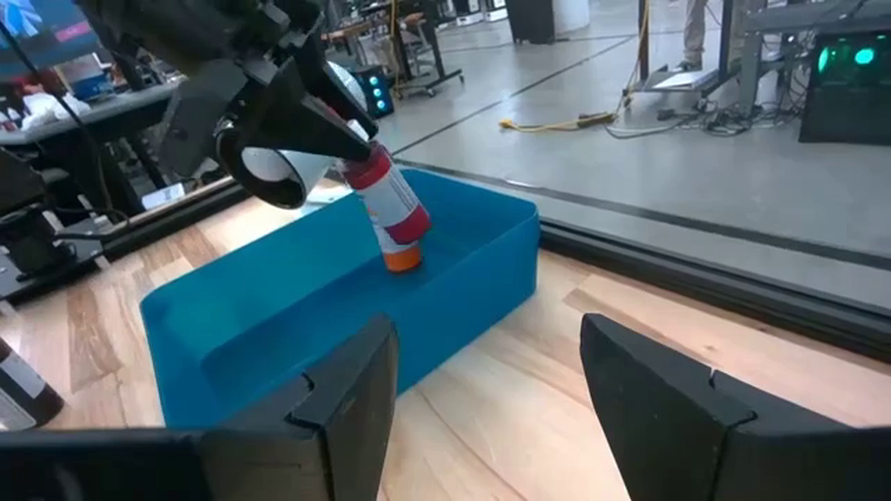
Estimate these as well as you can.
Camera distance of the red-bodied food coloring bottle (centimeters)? ~32.6 cm
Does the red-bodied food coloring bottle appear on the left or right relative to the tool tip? left
